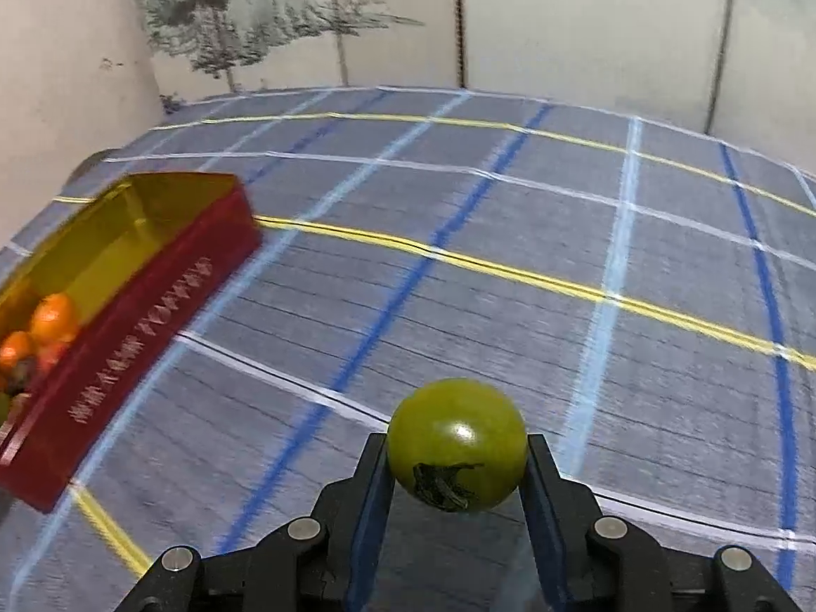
| grip width for the green tomato at column 456, row 444 | 0.035 meters |
| the box at column 128, row 309 depth from viewpoint | 0.176 meters |
| the blue-grey checked tablecloth at column 599, row 281-the green tomato at column 456, row 444 closer to camera | The green tomato |
